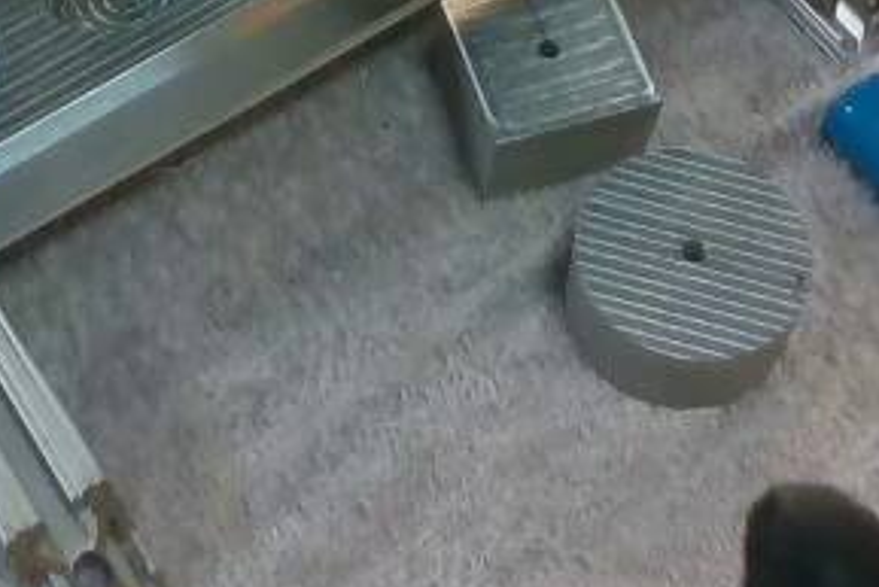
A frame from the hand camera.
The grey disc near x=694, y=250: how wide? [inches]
Best guess: 1.8 inches.
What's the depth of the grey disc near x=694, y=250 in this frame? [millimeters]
Depth: 391 millimeters.
